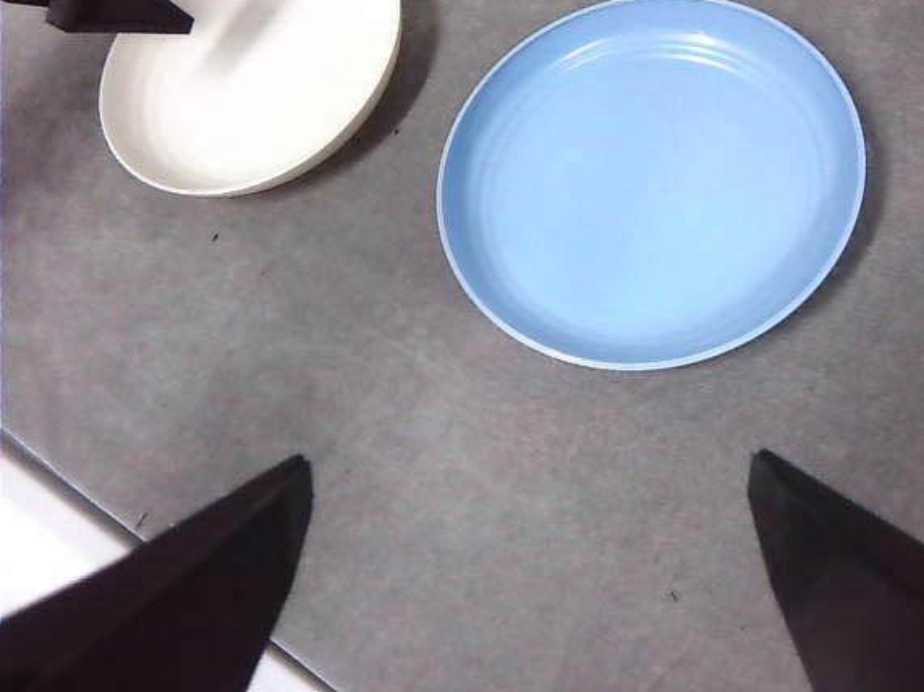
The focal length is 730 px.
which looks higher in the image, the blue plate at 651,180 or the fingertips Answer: the blue plate at 651,180
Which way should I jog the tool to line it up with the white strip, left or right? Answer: left
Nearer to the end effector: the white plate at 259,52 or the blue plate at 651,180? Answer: the blue plate
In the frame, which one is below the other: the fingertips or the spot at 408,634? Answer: the spot at 408,634
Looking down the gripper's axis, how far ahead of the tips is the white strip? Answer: approx. 211 millimetres
